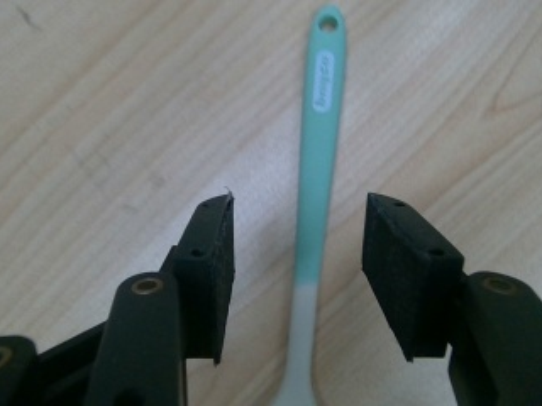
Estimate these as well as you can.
Distance of the teal spatula @ 317,159 from the lens in mm? Digits only.
144
Give the 3D distance separating the teal spatula @ 317,159 and the spot at pixel 61,181. Give it in mm. Digits only.
109
From the viewpoint of this shot, is the spot at pixel 431,210 under 60 millimeters away? (yes/no)
no
